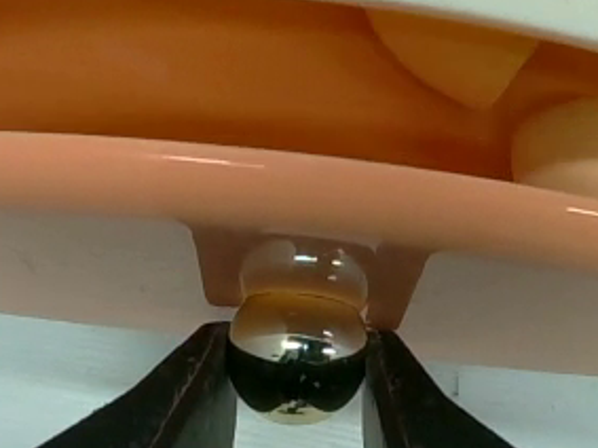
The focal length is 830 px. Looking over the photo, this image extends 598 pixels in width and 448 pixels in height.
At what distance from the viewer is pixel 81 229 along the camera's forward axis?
0.116 meters

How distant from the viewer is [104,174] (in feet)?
0.339

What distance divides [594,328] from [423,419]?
5.6cm

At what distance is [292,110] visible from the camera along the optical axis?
0.158m

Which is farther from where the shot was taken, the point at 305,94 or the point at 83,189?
the point at 305,94

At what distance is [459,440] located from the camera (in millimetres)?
90

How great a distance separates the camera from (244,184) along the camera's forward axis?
102 mm

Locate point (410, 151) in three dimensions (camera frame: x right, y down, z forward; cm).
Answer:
(2.2, -1.4, 16.3)

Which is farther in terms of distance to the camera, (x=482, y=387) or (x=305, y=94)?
(x=482, y=387)

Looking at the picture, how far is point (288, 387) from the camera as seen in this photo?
0.424 feet

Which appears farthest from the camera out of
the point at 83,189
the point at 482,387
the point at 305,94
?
the point at 482,387

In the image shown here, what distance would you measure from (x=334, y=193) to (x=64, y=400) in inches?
10.54

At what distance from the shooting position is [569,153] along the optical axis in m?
0.148

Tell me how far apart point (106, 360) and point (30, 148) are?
0.824ft

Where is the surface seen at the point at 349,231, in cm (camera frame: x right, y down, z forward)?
(0.7, 0.1, 10.7)

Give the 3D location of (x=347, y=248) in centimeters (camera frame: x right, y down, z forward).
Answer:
(0.7, 0.3, 11.3)

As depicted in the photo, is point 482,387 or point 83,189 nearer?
point 83,189

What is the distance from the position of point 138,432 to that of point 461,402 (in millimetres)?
265

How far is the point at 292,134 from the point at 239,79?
15 millimetres

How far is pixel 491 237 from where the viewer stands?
0.106m

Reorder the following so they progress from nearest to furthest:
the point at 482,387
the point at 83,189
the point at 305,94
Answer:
1. the point at 83,189
2. the point at 305,94
3. the point at 482,387

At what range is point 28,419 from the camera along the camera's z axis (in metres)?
0.336
